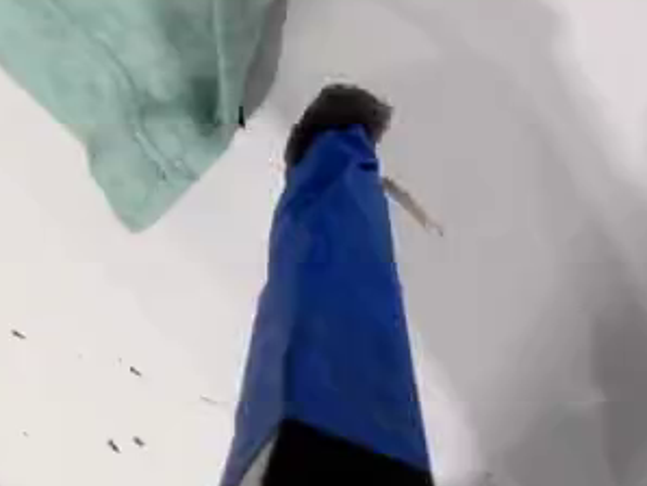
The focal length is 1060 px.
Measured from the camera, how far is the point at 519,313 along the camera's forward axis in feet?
0.575

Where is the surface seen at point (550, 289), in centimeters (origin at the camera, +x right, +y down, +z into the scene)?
(3.6, 0.7, 17.0)

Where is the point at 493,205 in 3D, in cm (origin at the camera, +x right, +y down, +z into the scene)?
(2.6, -0.6, 16.6)

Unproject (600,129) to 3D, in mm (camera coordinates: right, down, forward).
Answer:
(39, -16, 152)

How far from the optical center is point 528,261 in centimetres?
16.9

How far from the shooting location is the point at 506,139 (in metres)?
0.159

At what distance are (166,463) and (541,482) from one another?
0.089 metres

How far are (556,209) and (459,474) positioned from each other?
62 millimetres

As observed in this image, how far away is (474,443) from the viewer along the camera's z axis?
0.195m

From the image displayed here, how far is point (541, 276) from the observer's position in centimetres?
17.0

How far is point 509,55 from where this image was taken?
0.496ft

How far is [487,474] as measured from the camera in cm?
19.8

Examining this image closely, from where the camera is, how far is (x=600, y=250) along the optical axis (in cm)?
16.3

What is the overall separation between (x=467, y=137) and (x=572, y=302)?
3.2 centimetres

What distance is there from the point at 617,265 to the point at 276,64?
6.1 centimetres

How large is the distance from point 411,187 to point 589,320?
35 millimetres

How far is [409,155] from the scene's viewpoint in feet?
0.547

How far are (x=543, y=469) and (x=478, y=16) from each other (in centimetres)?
8.5
